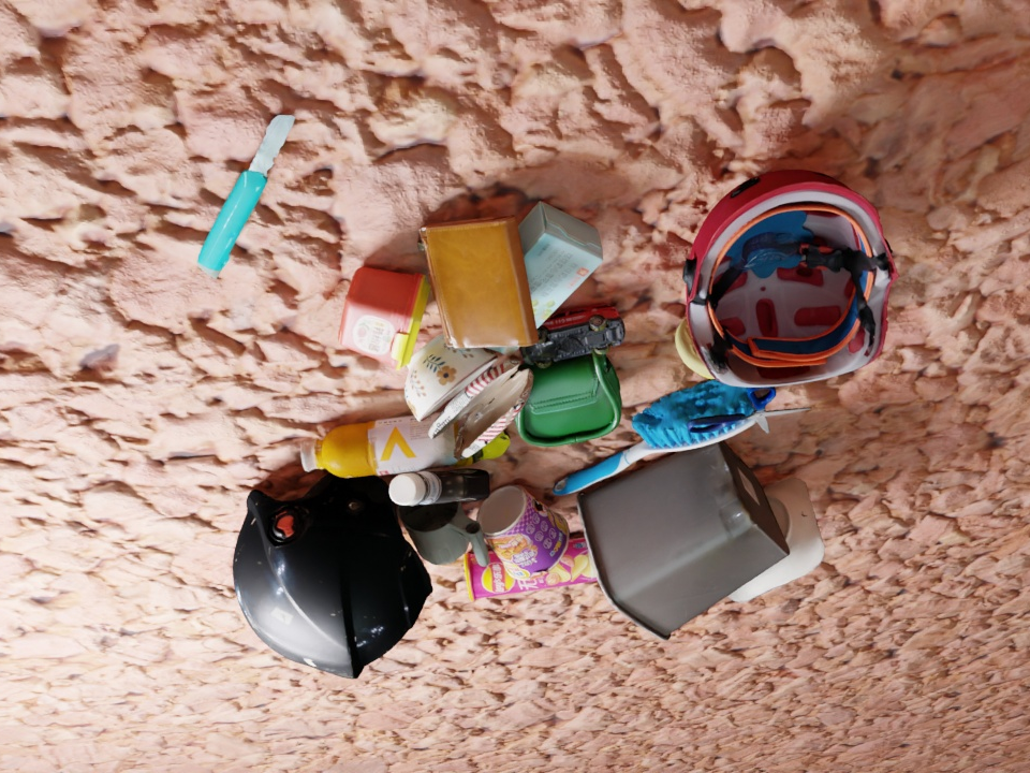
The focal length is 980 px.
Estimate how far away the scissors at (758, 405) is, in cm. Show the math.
Edges: (688, 427), (809, 408)
Physical size across the line of sight ≈ 14.9 cm
Size in the image = sqrt((809 - 688)^2 + (427 - 408)^2) = 122 px
Depth = focal length * physical size / size in the image = 980 * 14.9 / 122 = 119.7 cm
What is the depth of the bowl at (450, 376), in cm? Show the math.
Edges: (416, 419), (493, 352)
Physical size across the line of sight ≈ 11.4 cm
Size in the image = sqrt((493 - 416)^2 + (419 - 352)^2) = 102 px
Depth = focal length * physical size / size in the image = 980 * 11.4 / 102 = 109.5 cm
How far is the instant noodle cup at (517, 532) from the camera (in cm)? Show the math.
Edges: (497, 489), (552, 567)
Physical size across the line of sight ≈ 13.2 cm
Size in the image = sqrt((552 - 497)^2 + (567 - 489)^2) = 95 px
Depth = focal length * physical size / size in the image = 980 * 13.2 / 95 = 136.2 cm
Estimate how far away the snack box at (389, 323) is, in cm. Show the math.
Edges: (418, 273), (390, 366)
Physical size across the line of sight ≈ 10.1 cm
Size in the image = sqrt((418 - 390)^2 + (366 - 273)^2) = 97 px
Depth = focal length * physical size / size in the image = 980 * 10.1 / 97 = 102.0 cm
